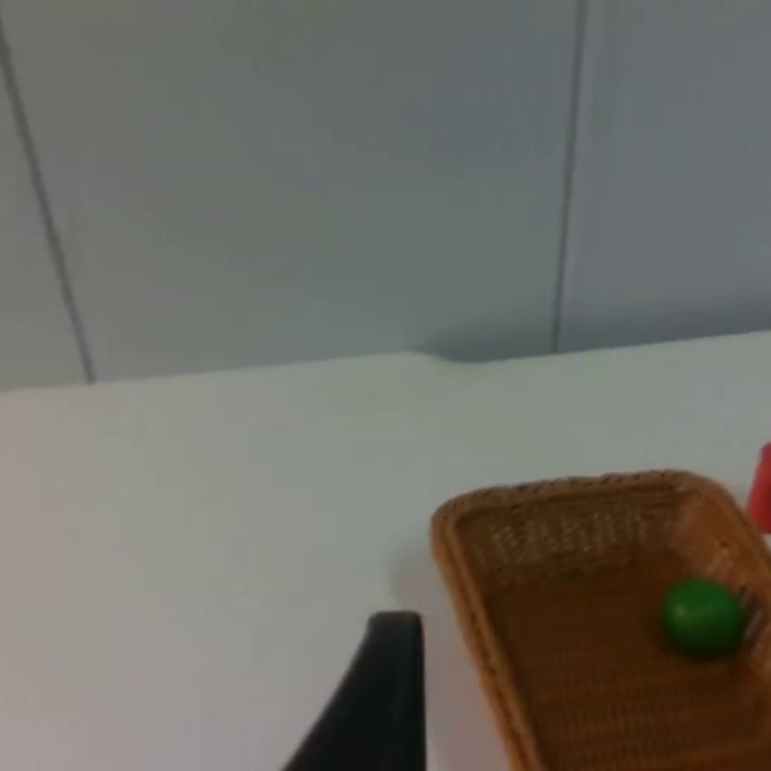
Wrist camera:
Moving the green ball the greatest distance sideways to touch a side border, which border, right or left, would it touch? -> Left.
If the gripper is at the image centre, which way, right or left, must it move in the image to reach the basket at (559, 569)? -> Right.
